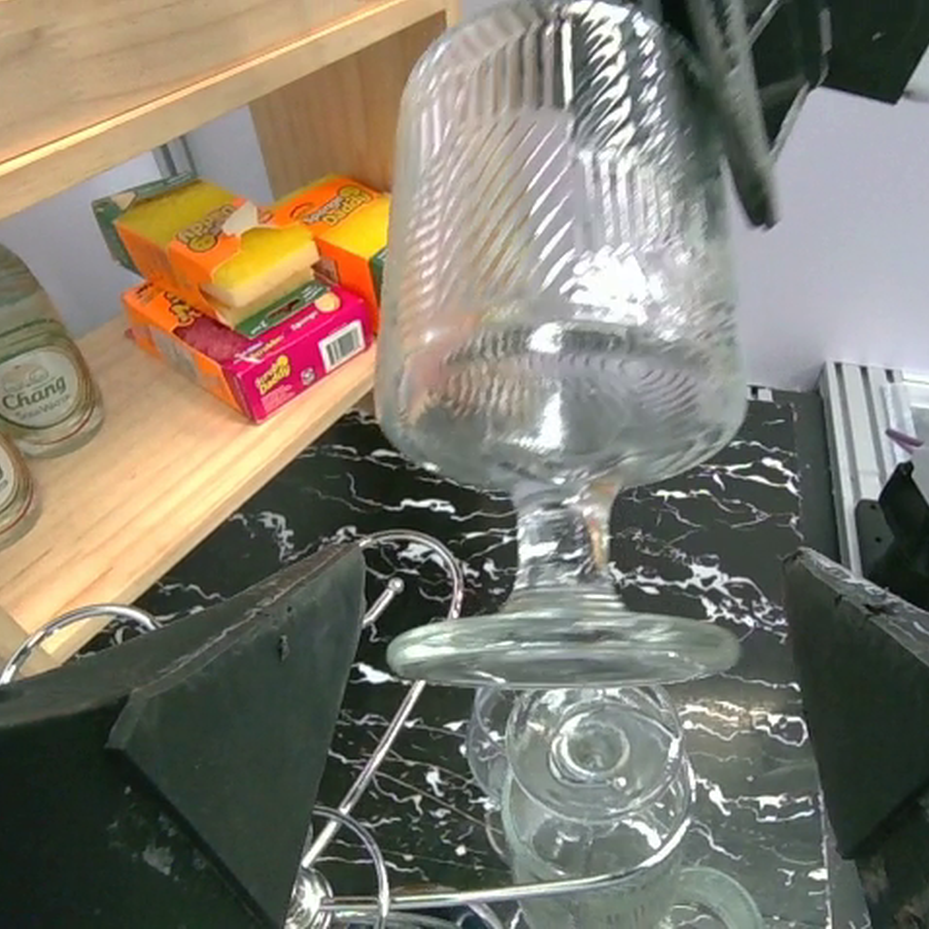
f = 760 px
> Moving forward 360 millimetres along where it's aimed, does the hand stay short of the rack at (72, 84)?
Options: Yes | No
No
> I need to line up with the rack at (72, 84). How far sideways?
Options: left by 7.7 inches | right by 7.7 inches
left by 7.7 inches
